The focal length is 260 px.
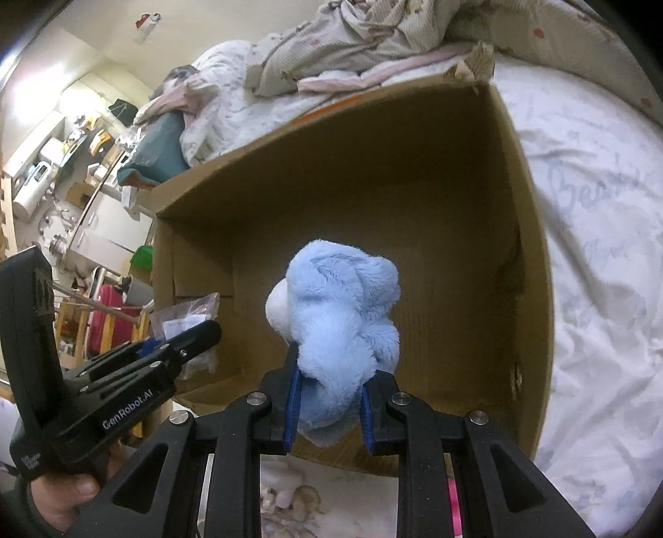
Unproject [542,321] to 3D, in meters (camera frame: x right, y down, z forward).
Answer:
(0.084, 0.014, 0.075)

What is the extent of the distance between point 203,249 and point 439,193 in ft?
0.779

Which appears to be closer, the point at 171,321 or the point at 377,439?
the point at 377,439

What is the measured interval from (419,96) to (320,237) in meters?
0.156

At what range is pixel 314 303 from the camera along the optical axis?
0.112 m

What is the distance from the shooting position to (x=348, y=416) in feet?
0.327

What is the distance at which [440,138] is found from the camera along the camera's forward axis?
4.88 inches

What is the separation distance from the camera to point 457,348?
0.558 ft

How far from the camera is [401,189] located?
7.60 inches

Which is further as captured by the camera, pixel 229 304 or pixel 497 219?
pixel 229 304

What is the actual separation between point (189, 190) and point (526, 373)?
0.824ft

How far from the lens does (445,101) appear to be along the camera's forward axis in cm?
9.0

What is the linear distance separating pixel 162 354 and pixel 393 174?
0.655ft

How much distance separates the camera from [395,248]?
196 mm

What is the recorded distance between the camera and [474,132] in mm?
111

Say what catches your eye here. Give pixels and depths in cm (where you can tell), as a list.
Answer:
- white quilted bedspread (601, 289)
- light blue plush toy (339, 306): 11.0 cm
- open cardboard box (526, 215): 8.0 cm

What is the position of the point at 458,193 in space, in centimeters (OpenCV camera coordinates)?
(10.0, -7.3, 17.0)
